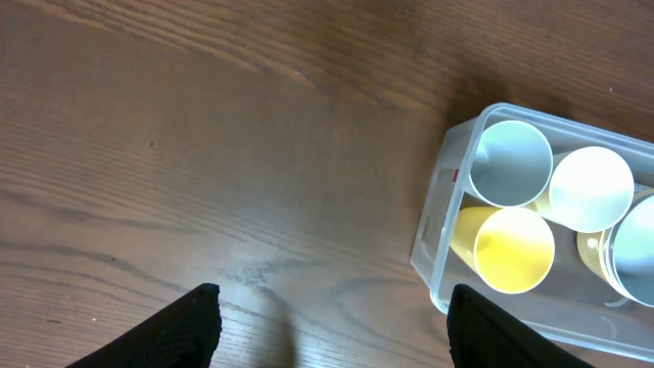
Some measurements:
side shift to align with the yellow cup seen at <503, 238> ... 16.9 centimetres to the right
remaining stroke from fingertips to the yellow cup seen at <503, 238> ... 19.4 centimetres
